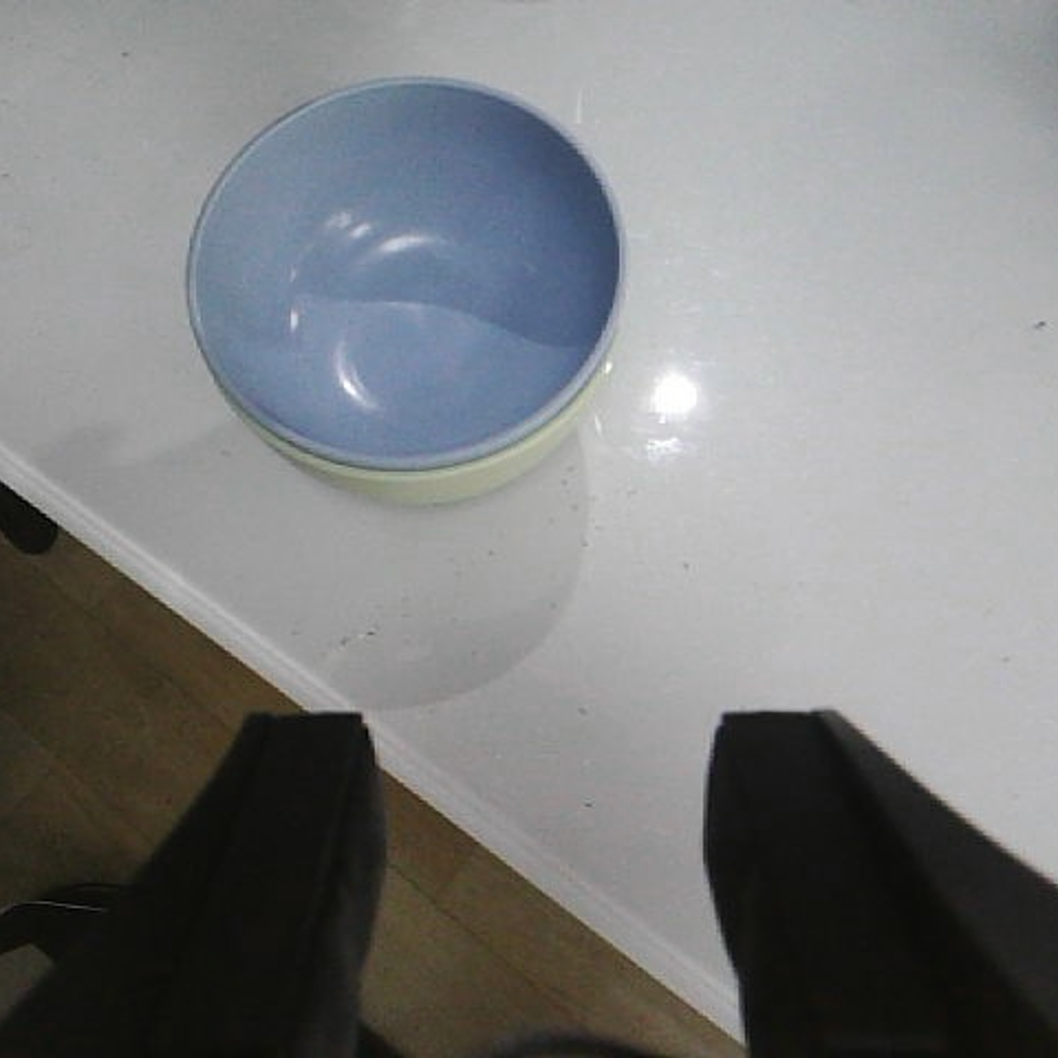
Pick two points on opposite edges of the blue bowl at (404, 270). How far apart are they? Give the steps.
Actual size ≈ 13.4 cm
Edges: (190, 275), (620, 275)
Size in the image = 620 − 190 = 430 px
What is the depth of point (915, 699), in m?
0.346
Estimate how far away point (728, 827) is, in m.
0.102
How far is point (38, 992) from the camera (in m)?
0.075
